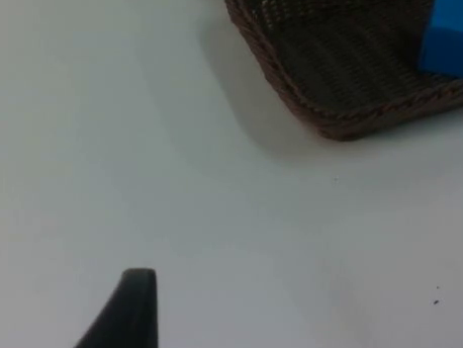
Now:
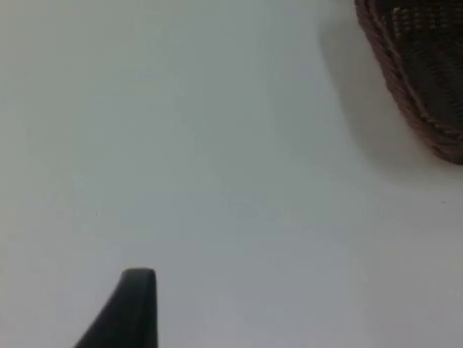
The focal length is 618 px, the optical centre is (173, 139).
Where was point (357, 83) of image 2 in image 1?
[239, 78]
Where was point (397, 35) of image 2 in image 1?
[270, 27]
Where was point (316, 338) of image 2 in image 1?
[236, 338]
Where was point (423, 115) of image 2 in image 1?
[302, 102]
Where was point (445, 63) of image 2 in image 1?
[317, 47]
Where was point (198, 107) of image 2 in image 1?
[88, 126]
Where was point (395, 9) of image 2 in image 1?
[264, 2]
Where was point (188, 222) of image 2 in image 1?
[93, 245]
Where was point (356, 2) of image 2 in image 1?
[225, 0]
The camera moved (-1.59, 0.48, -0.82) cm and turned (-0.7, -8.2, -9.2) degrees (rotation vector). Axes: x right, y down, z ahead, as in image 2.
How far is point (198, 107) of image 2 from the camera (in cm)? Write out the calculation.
Same point in image 1: (88, 126)
Lens distortion: small
With the camera's turn undone = (88, 126) rotated by (0.7, 8.2, 9.2) degrees = (180, 112)
Disparity in x = 180 - 198 = -18 px
Pixels from centre = 180 - 173 = 7 px
Depth = (focal length * move right - pixels from centre * move ahead) / disparity = (618 * (-1.59) - 7 * (-0.82)) / (-18) = (-982.62 - (-5.74)) / (-18) = -976.88 / (-18) = 54.3 cm
